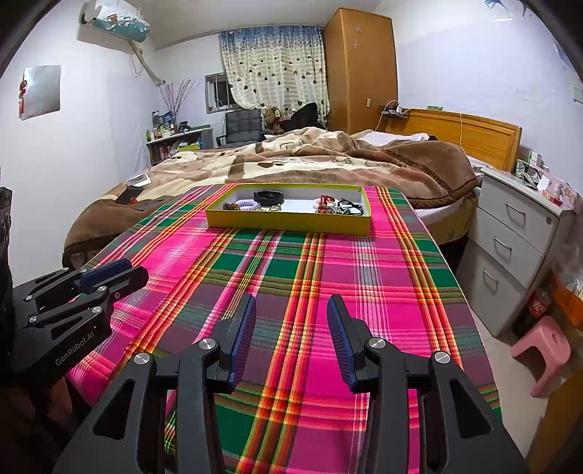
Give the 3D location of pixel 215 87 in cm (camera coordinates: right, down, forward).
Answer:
(-96.0, -202.0, 224.8)

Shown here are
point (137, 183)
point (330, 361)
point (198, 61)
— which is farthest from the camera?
point (198, 61)

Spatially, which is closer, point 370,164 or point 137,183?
point 137,183

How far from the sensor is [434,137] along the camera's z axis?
1.022m

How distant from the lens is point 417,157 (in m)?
0.879

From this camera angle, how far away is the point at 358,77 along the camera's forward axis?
164.1 cm

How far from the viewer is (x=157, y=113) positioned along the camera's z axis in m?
2.135

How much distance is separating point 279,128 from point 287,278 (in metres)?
2.529

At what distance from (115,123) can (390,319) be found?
2.500 m

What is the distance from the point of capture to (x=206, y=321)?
0.209 m

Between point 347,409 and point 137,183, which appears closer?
point 347,409

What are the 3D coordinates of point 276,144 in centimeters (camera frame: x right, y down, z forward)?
(-9.0, -69.1, 143.7)

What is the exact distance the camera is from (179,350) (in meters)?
0.175

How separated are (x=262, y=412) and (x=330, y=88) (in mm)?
2867

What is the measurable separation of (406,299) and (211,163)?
1.143 m

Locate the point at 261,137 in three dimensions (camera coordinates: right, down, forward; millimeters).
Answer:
(-331, -1228, 2362)

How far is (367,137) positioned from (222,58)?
2.108 meters

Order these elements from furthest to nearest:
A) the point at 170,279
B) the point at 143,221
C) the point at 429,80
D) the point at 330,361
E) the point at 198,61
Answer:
the point at 198,61, the point at 429,80, the point at 143,221, the point at 170,279, the point at 330,361

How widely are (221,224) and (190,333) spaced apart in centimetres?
22.6

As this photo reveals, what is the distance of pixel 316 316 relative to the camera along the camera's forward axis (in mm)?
211

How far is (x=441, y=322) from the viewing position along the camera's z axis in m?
0.183

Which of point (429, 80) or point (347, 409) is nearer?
point (347, 409)

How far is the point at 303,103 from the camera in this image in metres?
2.433
